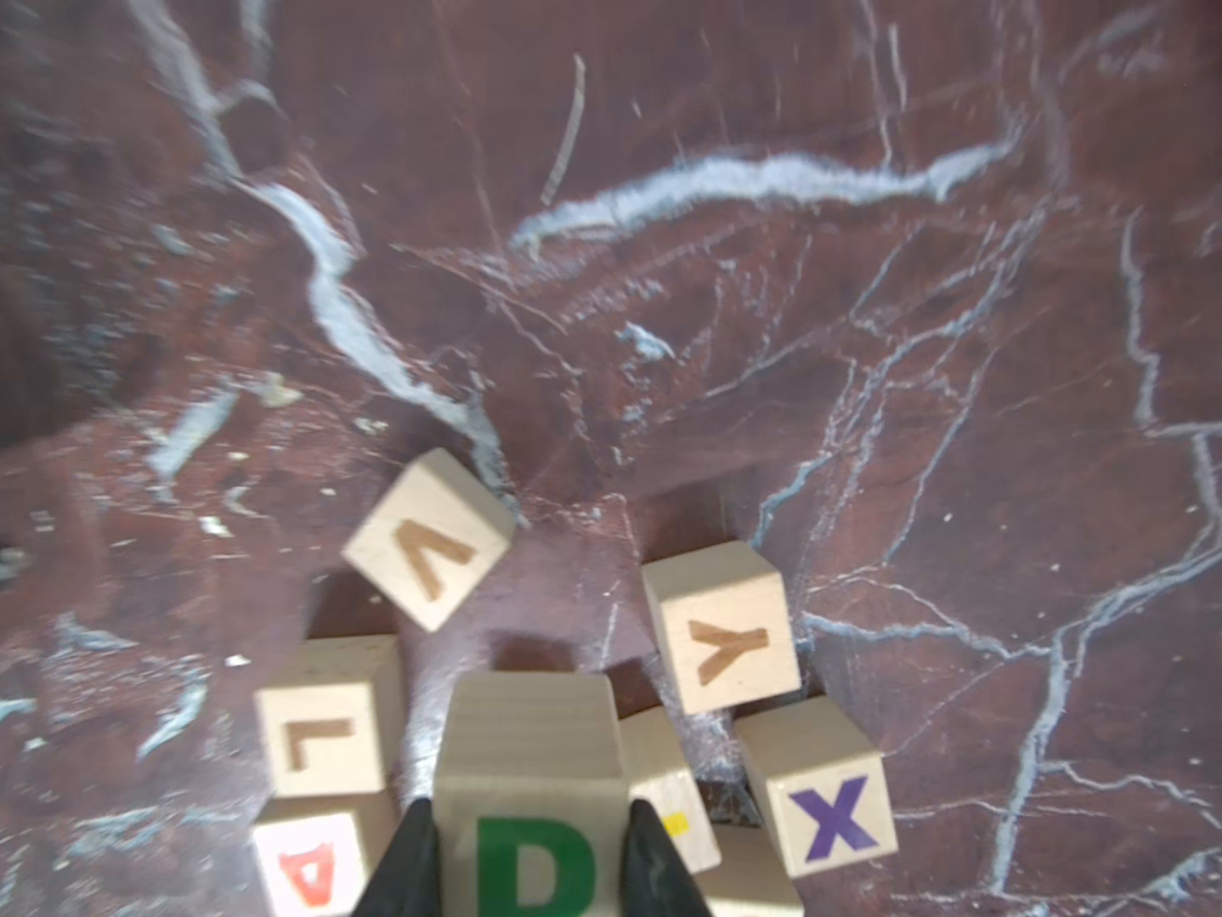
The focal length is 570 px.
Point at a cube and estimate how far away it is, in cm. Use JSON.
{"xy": [431, 540], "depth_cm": 14.1}
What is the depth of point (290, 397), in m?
0.166
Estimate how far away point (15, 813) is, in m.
0.193
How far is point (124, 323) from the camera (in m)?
0.164
